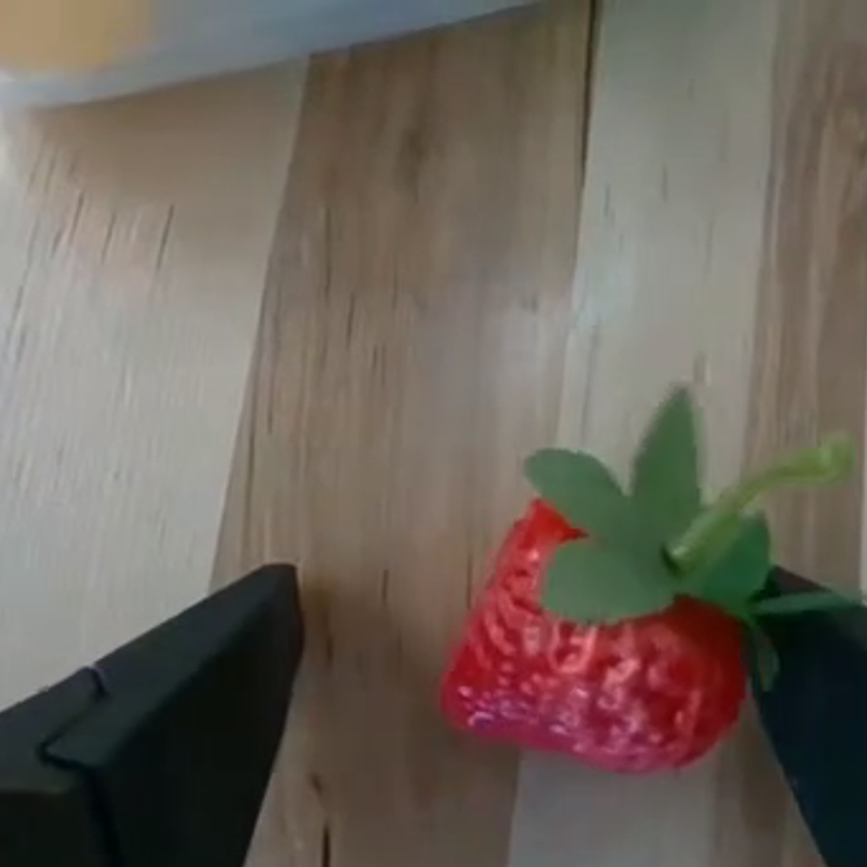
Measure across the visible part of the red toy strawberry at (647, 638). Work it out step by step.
True size ≈ 3.7 cm
Edge pixels: (609, 769), (698, 467)
Apparent size = sqrt((698 - 609)^2 + (769 - 467)^2) = 315 px
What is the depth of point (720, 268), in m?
0.118
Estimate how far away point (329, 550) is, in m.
0.109
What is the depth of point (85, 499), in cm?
10.9
